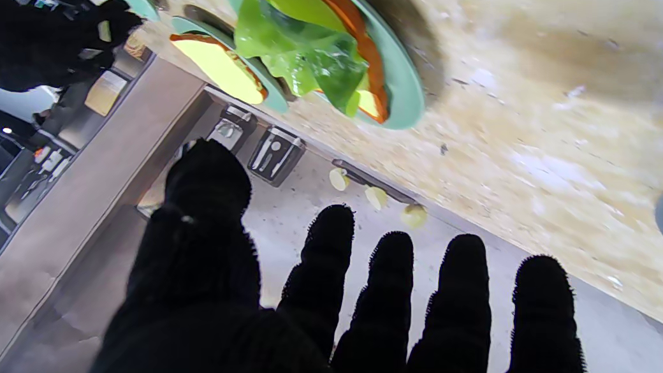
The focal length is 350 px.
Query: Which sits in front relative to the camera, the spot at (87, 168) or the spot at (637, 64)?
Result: spot at (637, 64)
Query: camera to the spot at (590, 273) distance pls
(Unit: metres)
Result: 0.399
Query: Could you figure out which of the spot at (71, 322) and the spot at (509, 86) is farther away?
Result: spot at (71, 322)
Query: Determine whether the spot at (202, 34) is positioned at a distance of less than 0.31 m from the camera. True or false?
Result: false
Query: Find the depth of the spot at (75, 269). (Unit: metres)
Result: 0.776
